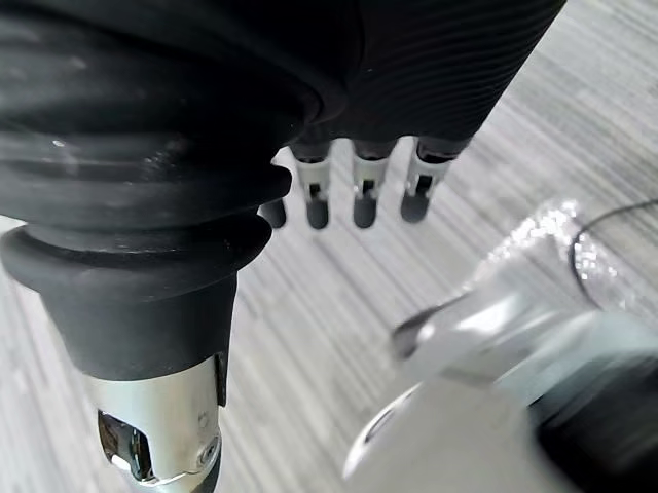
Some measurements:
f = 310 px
Distance between the spot at (109, 91) and the spot at (272, 348) please
Answer in centimeters. No need to be exact. -> 66 cm
Say how far the spot at (333, 110) is from the spot at (457, 224). Answer in centimeters. No need to be exact. -> 63 cm
How far would I have to move to get from the spot at (396, 23) to the spot at (137, 306) in a straight line in centimeters? No need to be exact. -> 8 cm
For this image, is the spot at (109, 91) less than 2 cm away from the camera? (Y/N) -> N
Estimate depth: the spot at (396, 23). Answer in centimeters. No need to be exact. -> 6 cm
Distance of the spot at (272, 348) from the lens in centimeters? No need to be exact. -> 66 cm
Is the gap between the camera and the spot at (333, 110) smaller than 10 cm? (Y/N) -> Y
What's the depth of the spot at (342, 260) in this frame in centimeters? No need to be exact. -> 65 cm
